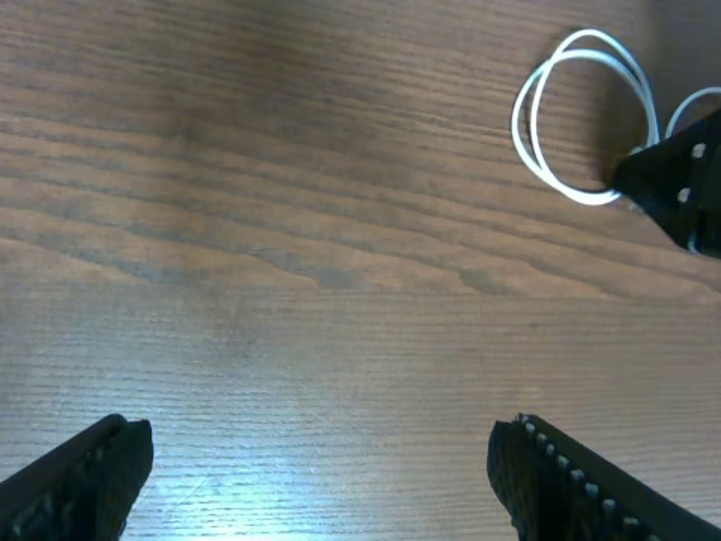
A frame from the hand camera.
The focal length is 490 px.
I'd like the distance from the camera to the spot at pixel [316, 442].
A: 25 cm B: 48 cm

A

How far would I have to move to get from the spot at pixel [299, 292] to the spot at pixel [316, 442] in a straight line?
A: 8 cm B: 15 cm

A

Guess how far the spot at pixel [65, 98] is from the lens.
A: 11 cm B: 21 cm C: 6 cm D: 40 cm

B

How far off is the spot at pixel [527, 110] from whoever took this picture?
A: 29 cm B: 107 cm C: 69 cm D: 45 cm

A

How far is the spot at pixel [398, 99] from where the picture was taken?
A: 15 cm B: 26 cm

B

